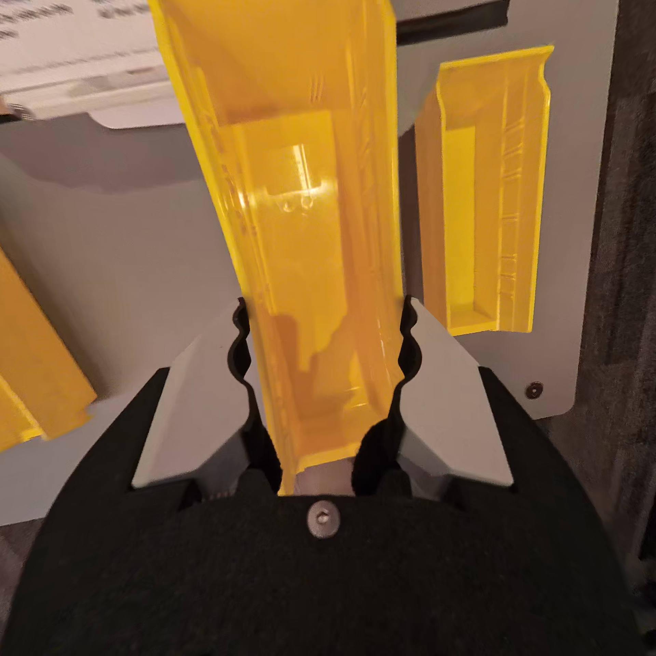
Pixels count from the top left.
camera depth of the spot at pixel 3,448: 37.7 cm
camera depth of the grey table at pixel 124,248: 37.3 cm
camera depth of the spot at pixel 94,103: 21.6 cm
